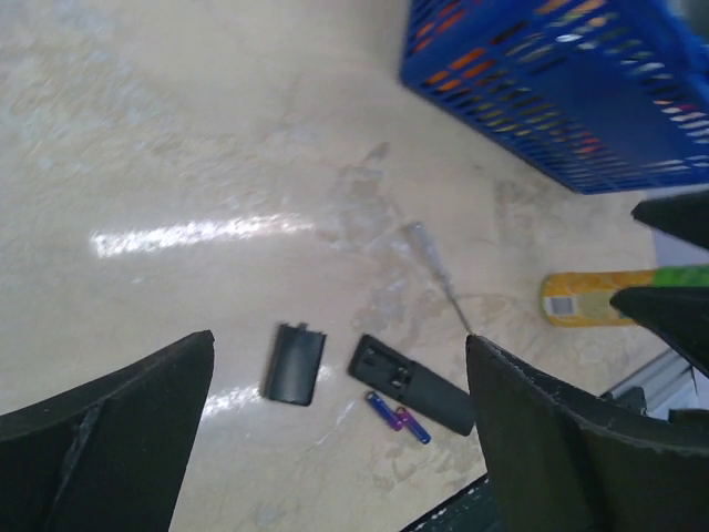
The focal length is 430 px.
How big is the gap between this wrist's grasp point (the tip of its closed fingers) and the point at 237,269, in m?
0.179

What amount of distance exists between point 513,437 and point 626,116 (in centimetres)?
38.1

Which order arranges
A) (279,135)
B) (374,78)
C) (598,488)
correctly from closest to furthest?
(598,488) → (279,135) → (374,78)

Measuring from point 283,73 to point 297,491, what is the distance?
32.1 cm

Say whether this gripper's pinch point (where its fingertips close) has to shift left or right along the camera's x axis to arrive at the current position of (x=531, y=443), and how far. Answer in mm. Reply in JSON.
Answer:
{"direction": "right", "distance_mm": 44}

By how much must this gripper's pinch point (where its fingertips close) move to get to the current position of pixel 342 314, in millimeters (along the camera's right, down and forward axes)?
(-7, 12, 206)

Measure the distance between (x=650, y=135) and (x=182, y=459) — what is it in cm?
46.0

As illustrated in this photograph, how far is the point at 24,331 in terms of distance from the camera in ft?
0.775

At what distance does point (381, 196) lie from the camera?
1.267 ft

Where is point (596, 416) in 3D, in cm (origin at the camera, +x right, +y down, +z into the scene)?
(4.3, 2.7, 7.8)

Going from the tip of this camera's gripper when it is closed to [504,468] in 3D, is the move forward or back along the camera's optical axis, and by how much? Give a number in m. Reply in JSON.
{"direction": "back", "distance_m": 0.041}

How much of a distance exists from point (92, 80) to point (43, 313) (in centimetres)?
14.4

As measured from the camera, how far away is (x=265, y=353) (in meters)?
0.314

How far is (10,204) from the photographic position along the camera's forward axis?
23.7 centimetres

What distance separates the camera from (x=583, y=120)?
1.307ft

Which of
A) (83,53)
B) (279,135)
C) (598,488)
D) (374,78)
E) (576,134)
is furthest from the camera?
(576,134)

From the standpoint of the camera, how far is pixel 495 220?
47.4 centimetres

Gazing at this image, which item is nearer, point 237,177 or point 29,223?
point 29,223

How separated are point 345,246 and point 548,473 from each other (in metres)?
0.287

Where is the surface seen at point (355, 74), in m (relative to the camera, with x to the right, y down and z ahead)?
(-0.006, -0.172, 0.379)

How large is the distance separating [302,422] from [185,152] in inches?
8.37

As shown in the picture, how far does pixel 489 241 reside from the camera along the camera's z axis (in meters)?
0.465

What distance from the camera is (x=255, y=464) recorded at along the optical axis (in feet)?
0.997

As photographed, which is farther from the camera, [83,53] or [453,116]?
[453,116]

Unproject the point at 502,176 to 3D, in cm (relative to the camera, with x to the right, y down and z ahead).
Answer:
(15.9, -10.5, 48.7)

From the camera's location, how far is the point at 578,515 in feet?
0.237

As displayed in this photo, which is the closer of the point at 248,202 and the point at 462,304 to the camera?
the point at 248,202
